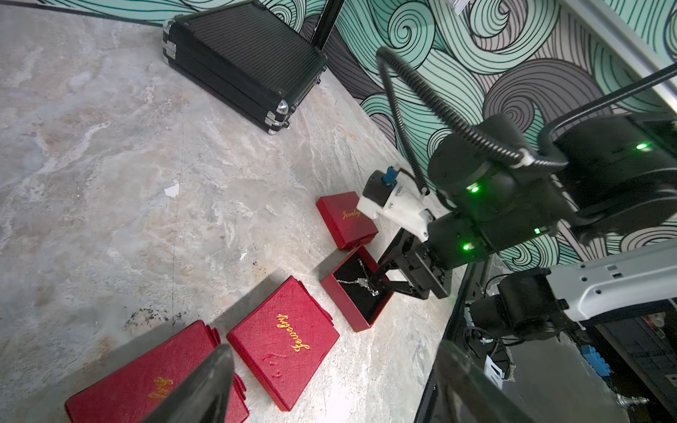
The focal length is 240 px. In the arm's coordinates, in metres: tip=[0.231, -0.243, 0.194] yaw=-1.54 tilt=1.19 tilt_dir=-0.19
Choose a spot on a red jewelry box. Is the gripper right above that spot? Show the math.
Red jewelry box: pixel (285, 337)
Spot straight below the gripper: (237, 387)
Error right in the image ≈ 0.030 m
Error up in the image ≈ 0.038 m
Image right, in the arm's axes = (cos(yaw), sin(yaw)) = (cos(-1.54), sin(-1.54)) = (0.031, -1.000)
Image up, in the arm's axes = (-sin(yaw), cos(yaw)) = (1.000, 0.031)
Move = error right × image right + error up × image up = 0.030 × (0.031, -1.000) + 0.038 × (1.000, 0.031) = (0.039, -0.029) m
Goal = tip + move = (0.231, -0.243) + (0.039, -0.029) = (0.270, -0.272) m
Distance to move = √(0.039² + (-0.029)²) = 0.049 m
Lined up (within 0.02 m)? 0.049 ≥ 0.02, so no
